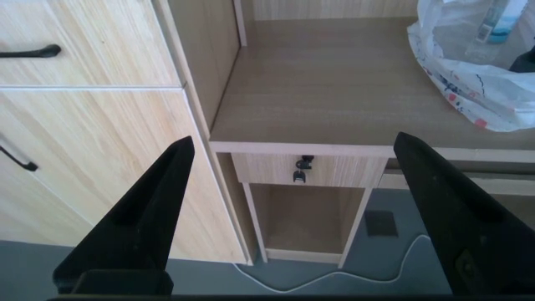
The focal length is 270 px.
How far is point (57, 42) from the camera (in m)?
0.337
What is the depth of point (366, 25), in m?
0.655
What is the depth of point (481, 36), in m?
0.514
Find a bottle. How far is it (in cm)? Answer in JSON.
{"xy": [491, 38], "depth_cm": 50.6}
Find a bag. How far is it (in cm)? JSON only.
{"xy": [489, 92], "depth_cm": 38.9}
